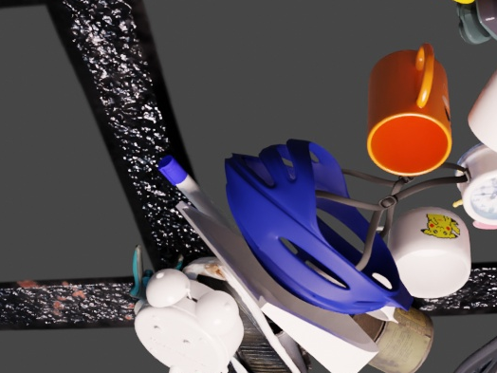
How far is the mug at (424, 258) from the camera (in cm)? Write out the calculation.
Endpoints: (429, 207), (429, 299)
Real size ≈ 10.5 cm
Size in the image = 299 - 207 = 92 px
Focal length ≈ 870 px
Depth = focal length * real size / size in the image = 870 * 10.5 / 92 = 99.3 cm
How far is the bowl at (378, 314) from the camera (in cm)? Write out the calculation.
Endpoints: (312, 266), (395, 321)
Real size ≈ 11.6 cm
Size in the image = sqrt((395 - 312)^2 + (321 - 266)^2) = 100 px
Depth = focal length * real size / size in the image = 870 * 11.6 / 100 = 100.9 cm
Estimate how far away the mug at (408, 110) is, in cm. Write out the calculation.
Endpoints: (402, 50), (412, 177)
Real size ≈ 11.9 cm
Size in the image = sqrt((412 - 402)^2 + (177 - 50)^2) = 127 px
Depth = focal length * real size / size in the image = 870 * 11.9 / 127 = 81.5 cm
